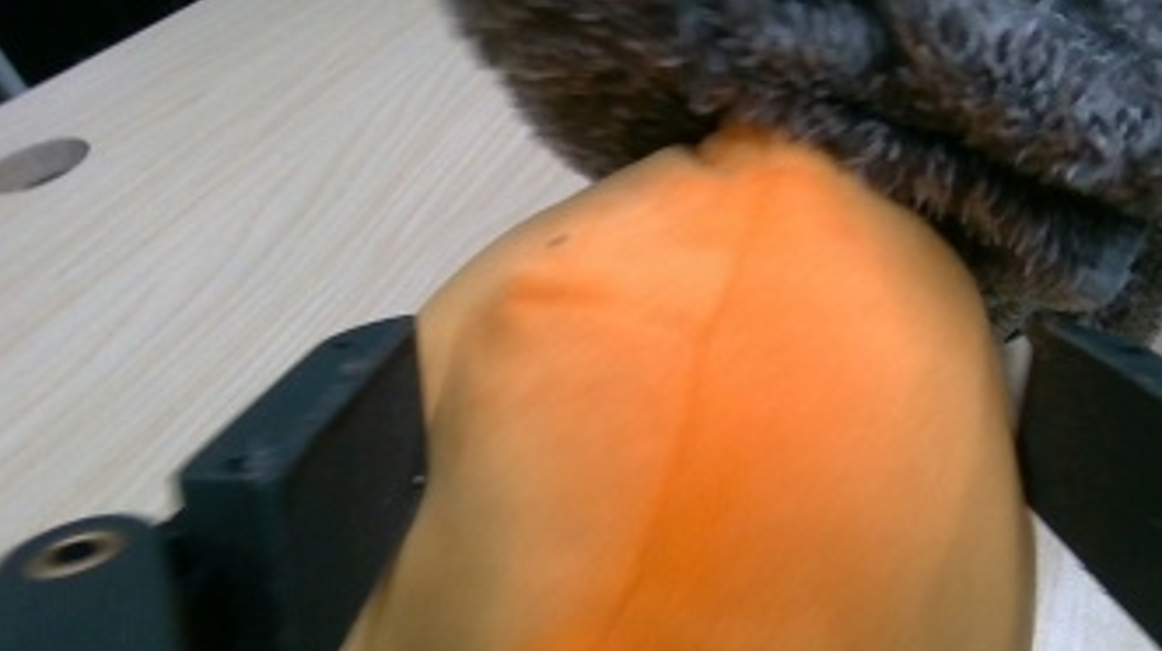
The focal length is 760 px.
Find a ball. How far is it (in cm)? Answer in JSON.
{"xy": [719, 449], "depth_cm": 8.0}
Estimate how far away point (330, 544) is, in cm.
6.8
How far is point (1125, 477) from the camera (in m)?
0.077
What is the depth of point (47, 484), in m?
0.228
